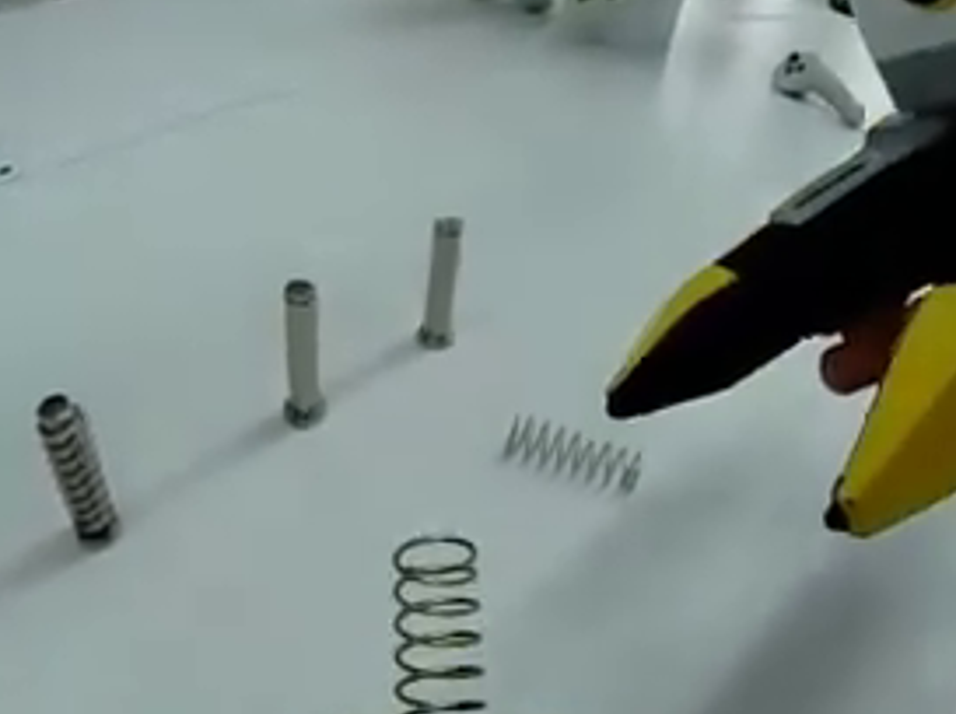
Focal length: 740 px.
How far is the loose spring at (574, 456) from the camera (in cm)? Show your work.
Actual span ≈ 5.4 cm
Edge pixels: (506, 434), (639, 478)
Apparent span = √((639 - 506)² + (478 - 434)²) = 140 px
Distance = focal length × actual span / apparent span = 740 × 5.4 / 140 = 28.5 cm
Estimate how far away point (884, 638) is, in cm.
22.7
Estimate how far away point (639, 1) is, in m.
0.721
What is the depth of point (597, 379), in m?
0.319
